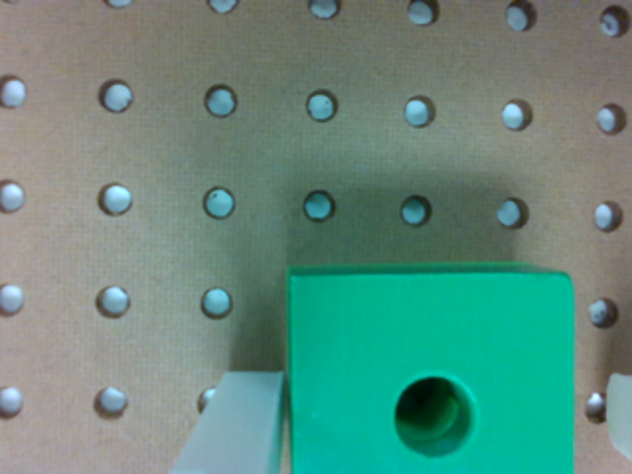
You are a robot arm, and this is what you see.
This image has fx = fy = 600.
### Say the depth of the point at (330, 459).
Around 12.5 cm.

### Report the point-to-point distance between the point at (330, 459) and the point at (374, 34).
Around 10.2 cm.

### Guess how far the point at (305, 421) is from the lens.
Around 12.5 cm.

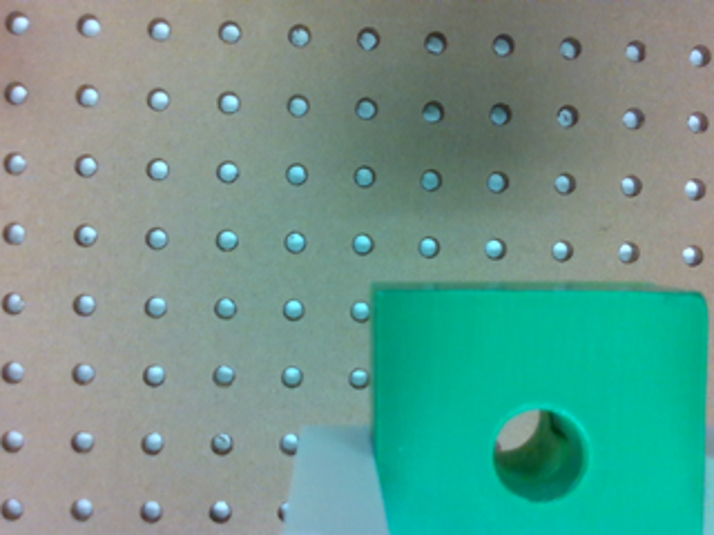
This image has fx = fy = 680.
### Say the depth of the point at (433, 250).
Around 26.2 cm.

### Report the point-to-point distance between the point at (433, 250) and the point at (52, 137).
Around 14.7 cm.

### Guess how far the point at (52, 137) is from the lens.
Around 25.1 cm.

